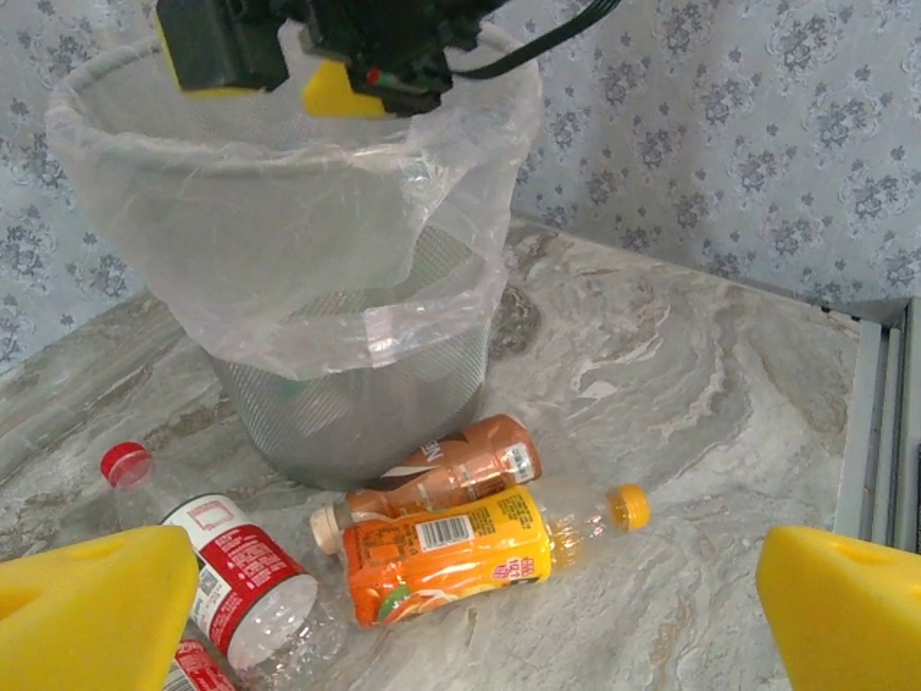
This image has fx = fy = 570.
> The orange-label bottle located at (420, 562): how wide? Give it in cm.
5.3
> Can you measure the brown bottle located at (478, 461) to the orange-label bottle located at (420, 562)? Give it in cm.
8.1
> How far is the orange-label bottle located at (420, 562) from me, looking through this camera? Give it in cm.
33.5
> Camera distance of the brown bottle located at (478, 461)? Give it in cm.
38.9
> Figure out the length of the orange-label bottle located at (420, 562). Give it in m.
0.122
